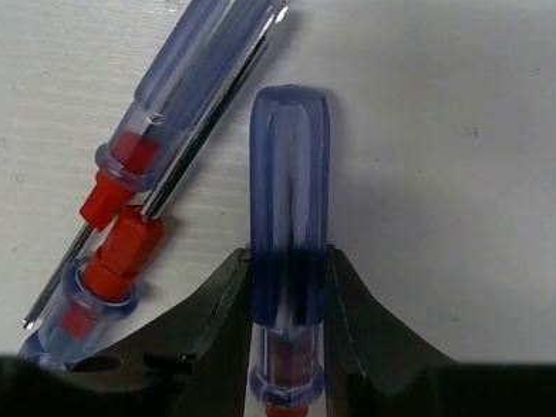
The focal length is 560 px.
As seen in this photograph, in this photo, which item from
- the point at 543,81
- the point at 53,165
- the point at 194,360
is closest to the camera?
the point at 194,360

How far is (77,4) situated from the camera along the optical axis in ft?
0.435

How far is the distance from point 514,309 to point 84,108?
125 millimetres

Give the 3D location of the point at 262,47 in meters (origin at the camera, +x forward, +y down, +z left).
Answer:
(0.127, -0.037, 0.003)

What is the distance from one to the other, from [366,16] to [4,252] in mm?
116

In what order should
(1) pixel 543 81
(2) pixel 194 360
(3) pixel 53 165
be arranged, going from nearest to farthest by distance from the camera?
(2) pixel 194 360 → (1) pixel 543 81 → (3) pixel 53 165

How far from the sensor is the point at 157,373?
7.0cm

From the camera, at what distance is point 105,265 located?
0.140 meters

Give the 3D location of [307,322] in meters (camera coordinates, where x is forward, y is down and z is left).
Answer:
(0.141, 0.029, -0.008)

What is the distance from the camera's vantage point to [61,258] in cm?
15.8

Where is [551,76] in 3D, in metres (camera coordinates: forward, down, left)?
(0.126, -0.031, -0.064)

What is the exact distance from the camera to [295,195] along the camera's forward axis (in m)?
0.128

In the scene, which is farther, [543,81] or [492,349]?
[492,349]

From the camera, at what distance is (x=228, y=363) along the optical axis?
10.0 cm

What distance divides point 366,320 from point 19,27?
0.108 metres

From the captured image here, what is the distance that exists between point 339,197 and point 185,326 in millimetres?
62

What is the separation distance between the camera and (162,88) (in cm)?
12.8

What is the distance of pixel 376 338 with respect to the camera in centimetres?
8.7

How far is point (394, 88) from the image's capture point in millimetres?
131

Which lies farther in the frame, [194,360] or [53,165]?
[53,165]

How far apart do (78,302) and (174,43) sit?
68 millimetres

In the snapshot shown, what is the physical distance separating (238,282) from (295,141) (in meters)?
0.033
